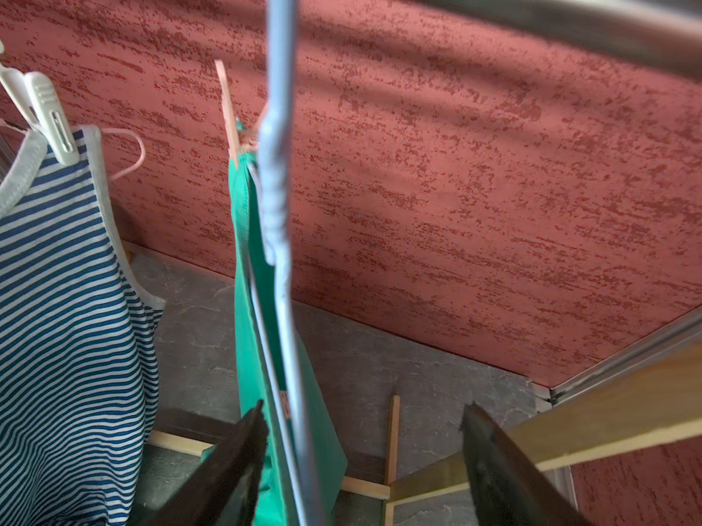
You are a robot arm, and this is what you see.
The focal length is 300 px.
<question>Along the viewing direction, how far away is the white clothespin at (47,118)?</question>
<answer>0.202 metres</answer>
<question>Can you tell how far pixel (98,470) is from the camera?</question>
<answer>0.367 metres</answer>
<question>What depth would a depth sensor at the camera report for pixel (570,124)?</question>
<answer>0.285 metres</answer>
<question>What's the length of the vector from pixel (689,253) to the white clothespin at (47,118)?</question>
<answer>0.636 metres</answer>
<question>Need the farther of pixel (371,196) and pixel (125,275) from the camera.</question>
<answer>pixel (371,196)</answer>
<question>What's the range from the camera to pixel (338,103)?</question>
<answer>0.335 metres</answer>
